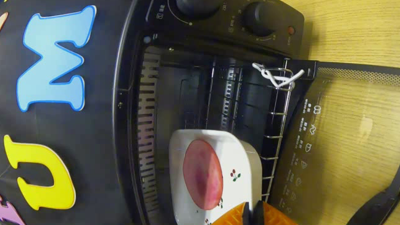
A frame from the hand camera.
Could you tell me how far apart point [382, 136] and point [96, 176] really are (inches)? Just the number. 29.2
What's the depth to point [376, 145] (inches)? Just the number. 4.9
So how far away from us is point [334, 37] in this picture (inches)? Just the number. 6.6
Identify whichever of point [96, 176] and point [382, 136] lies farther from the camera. point [96, 176]
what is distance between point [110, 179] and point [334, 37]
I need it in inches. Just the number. 28.6
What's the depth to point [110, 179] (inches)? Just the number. 24.2
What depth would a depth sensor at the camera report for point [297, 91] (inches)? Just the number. 6.7
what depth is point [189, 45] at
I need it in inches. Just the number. 6.1
